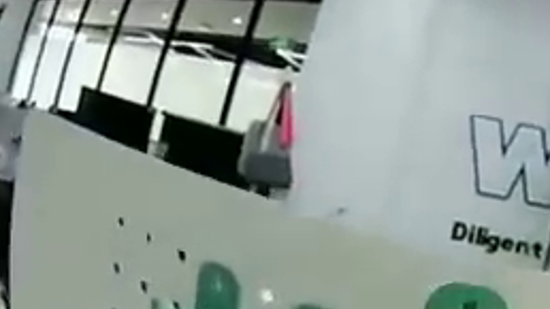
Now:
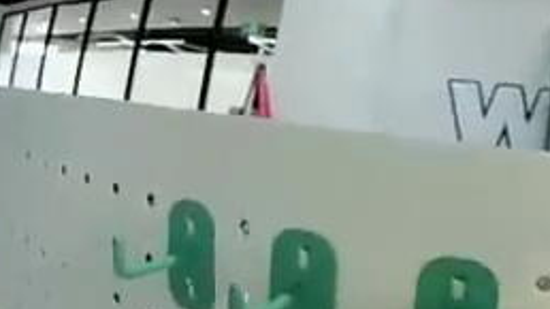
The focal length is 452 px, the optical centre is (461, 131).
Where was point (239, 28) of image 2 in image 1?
[269, 41]
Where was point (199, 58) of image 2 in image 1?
[226, 65]
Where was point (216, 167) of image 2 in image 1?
[245, 241]
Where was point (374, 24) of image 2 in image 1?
[402, 53]
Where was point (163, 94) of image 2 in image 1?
[187, 98]
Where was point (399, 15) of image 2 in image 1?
[428, 47]
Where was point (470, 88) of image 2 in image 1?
[491, 125]
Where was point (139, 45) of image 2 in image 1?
[168, 45]
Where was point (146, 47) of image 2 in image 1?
[174, 48]
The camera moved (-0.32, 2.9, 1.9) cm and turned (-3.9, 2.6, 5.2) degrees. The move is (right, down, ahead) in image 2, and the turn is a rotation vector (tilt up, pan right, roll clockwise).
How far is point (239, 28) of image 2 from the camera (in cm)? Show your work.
Same point in image 1: (269, 41)
Lens distortion: too large to triangulate
Depth by eye ~ 333.8 cm
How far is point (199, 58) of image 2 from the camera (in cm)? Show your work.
Same point in image 1: (226, 65)
Lens distortion: too large to triangulate
Depth by eye ~ 336.3 cm
